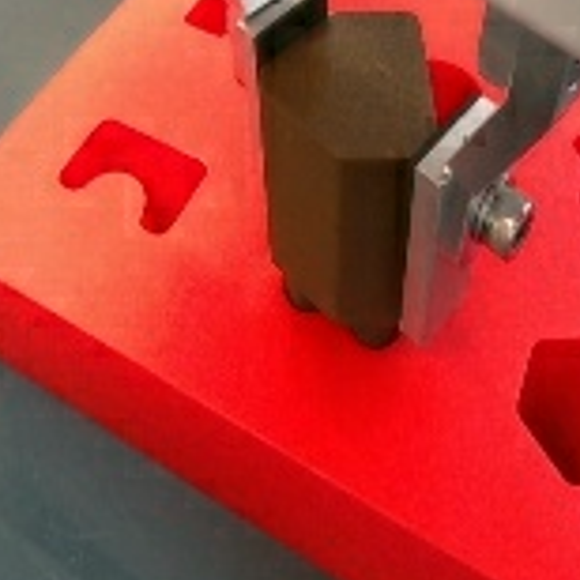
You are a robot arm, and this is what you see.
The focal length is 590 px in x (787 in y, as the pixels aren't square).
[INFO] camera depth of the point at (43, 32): 30.7 centimeters.
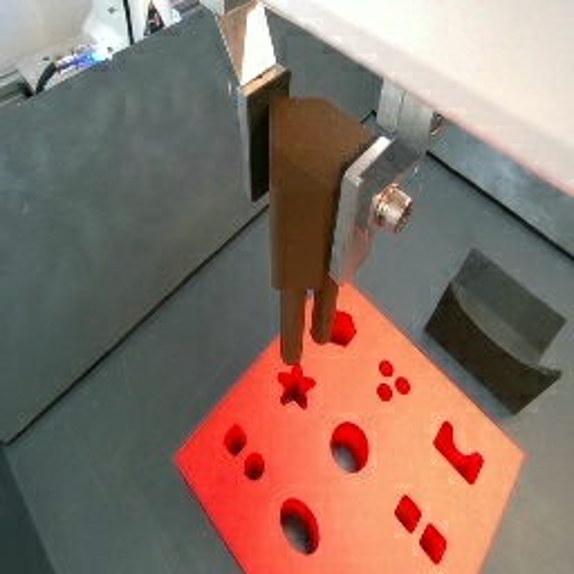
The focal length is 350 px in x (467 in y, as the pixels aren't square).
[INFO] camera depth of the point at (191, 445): 31.2 centimeters.
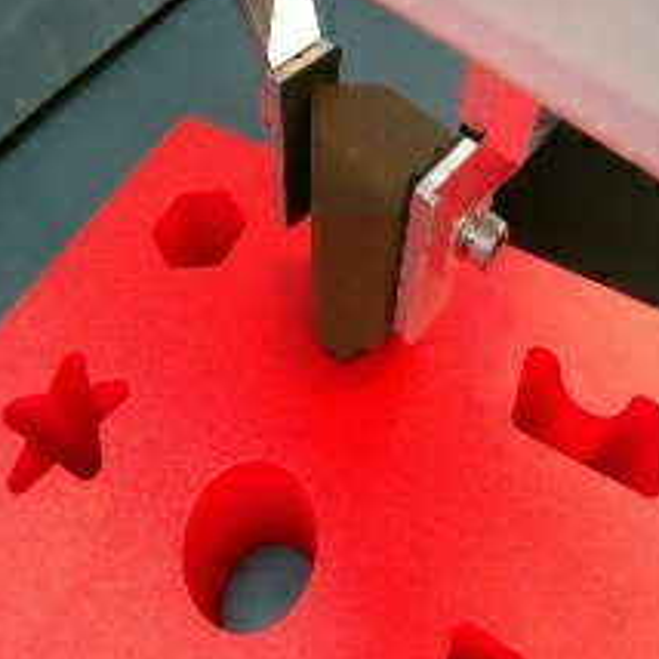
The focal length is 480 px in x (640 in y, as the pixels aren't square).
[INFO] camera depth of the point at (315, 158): 12.1 centimeters.
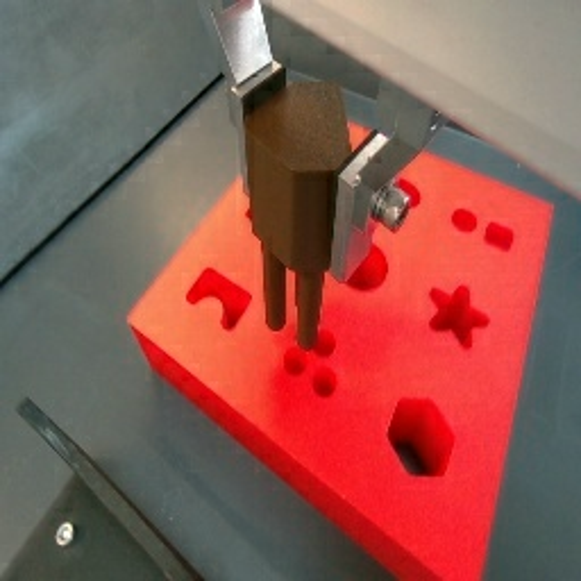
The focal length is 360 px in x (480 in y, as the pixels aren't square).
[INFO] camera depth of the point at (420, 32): 6.7 centimeters.
